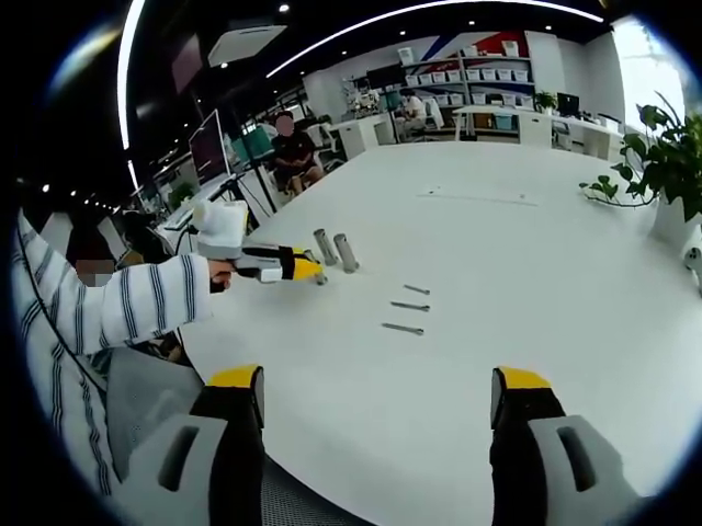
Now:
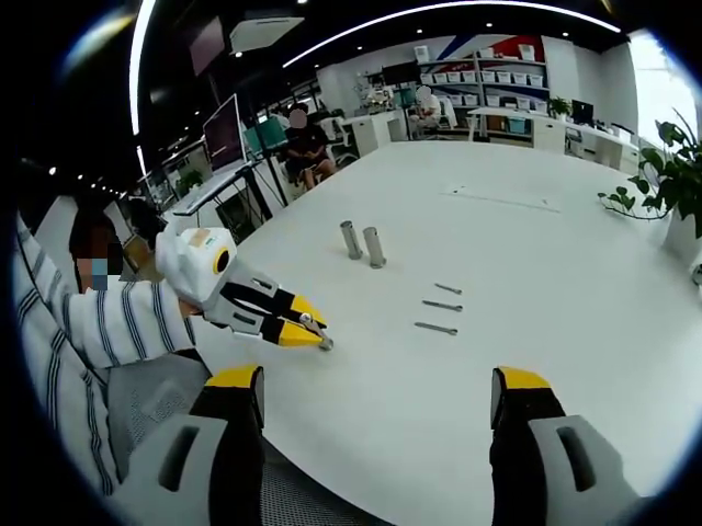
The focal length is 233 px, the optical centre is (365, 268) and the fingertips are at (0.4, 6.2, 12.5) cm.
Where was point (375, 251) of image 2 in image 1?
[347, 256]
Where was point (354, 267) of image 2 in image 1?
[329, 273]
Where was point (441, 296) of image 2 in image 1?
[409, 296]
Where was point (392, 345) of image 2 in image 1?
[359, 347]
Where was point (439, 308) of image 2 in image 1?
[406, 309]
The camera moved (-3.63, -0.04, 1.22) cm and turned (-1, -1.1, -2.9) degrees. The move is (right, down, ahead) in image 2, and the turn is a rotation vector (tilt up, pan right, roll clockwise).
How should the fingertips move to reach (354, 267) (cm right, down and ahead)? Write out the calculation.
Match in image 1: (329, 273)
Lens distortion: small
Corrected for the turn = (329, 273) rotated by (1, 1.1, 2.9) degrees = (333, 267)
Parallax in x = 333 − 354 = -21 px
Pixels from centre = 333 − 365 = -32 px
Depth = (focal length × move right − pixels from centre × move ahead) ÷ parallax = (233 × (-3.63) − (-32) × 1.22) ÷ (-21) = (-845.79 − (-39.04)) ÷ (-21) = -806.75 ÷ (-21) = 38.4 cm
Right of the camera = (x − centre x) × depth ÷ focal length = (354 − 365) × 38.4 ÷ 233 = -1.8 cm
Down from the camera = (y − centre y) × depth ÷ focal length = (267 − 268) × 38.4 ÷ 233 = -0.2 cm
Offset = (right, down, depth) − fingertips = (-1.8, -0.2, 38.4) − (0.4, 6.2, 12.5) = (-2.2, -6.4, 25.9) cm
If I closed now, would that point be between the fingertips? no
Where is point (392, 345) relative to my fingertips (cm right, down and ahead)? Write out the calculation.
Match in image 1: (359, 347)
Lens distortion: small
Corrected for the turn = (359, 347) rotated by (1, 1.1, 2.9) degrees = (360, 342)
Parallax in x = 360 − 392 = -32 px
Pixels from centre = 360 − 365 = -5 px
Depth = (focal length × move right − pixels from centre × move ahead) ÷ parallax = (233 × (-3.63) − (-5) × 1.22) ÷ (-32) = (-845.79 − (-6.1)) ÷ (-32) = -839.69 ÷ (-32) = 26.2 cm
Right of the camera ≈ 3.2 cm
Down from the camera ≈ 9.0 cm
Offset = (right, down, depth) − fingertips = (3.2, 9.0, 26.2) − (0.4, 6.2, 12.5) = (2.8, 2.8, 13.7) cm
If I closed now, would that point be between the fingertips? no
